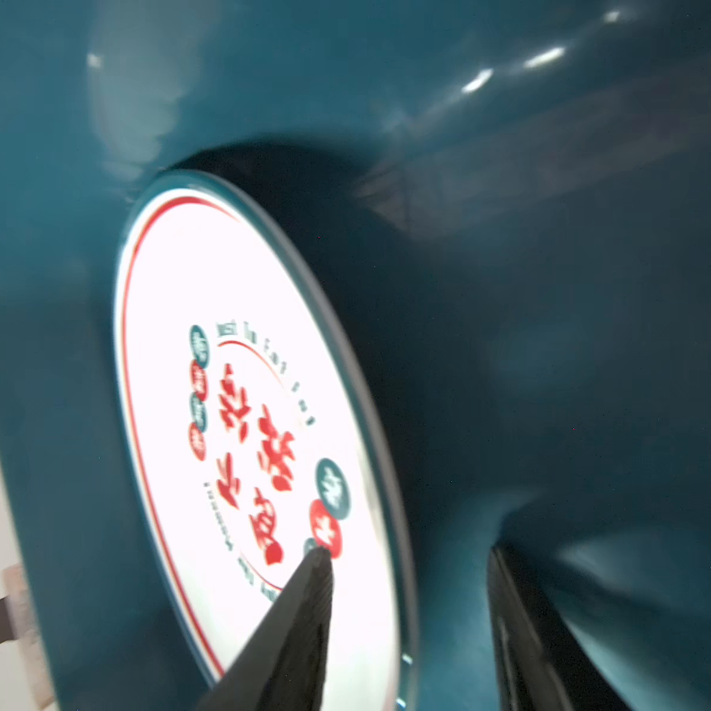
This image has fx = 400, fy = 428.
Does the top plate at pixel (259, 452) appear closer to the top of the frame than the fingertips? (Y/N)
Y.
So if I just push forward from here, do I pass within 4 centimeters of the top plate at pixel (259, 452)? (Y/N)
N.
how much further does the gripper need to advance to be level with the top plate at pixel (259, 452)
56 millimeters.
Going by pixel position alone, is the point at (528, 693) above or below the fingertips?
Below.
